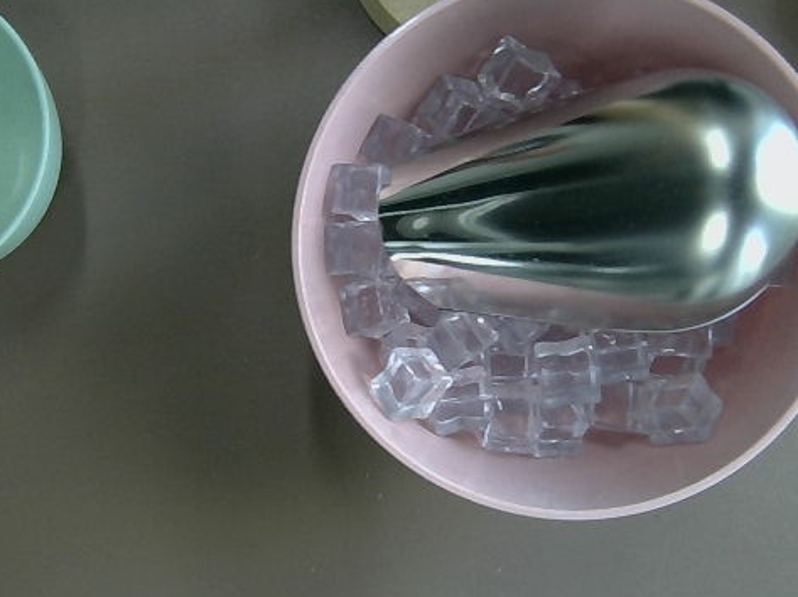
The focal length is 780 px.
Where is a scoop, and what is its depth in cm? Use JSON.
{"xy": [648, 203], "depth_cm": 26.5}
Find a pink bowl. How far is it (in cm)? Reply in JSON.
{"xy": [606, 26], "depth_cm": 29.8}
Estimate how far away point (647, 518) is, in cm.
37.0
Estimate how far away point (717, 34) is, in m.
0.277
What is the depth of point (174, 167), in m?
0.385
